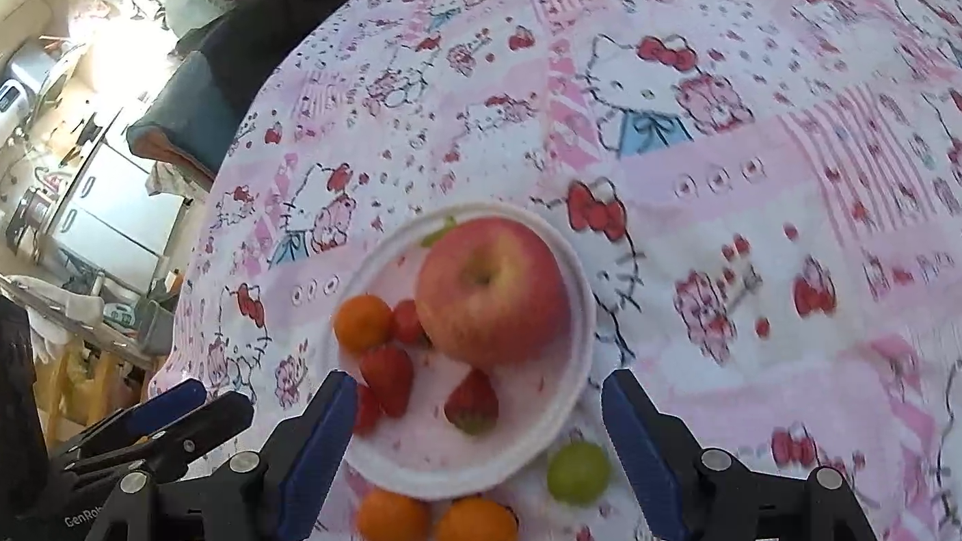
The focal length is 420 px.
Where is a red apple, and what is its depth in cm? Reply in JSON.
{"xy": [492, 288], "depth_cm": 21.0}
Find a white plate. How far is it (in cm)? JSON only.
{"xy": [565, 401], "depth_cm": 20.7}
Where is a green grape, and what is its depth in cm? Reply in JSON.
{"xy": [579, 471], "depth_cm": 18.0}
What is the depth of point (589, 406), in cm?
21.0
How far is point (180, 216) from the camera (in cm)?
225.8
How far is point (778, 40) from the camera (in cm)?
22.9
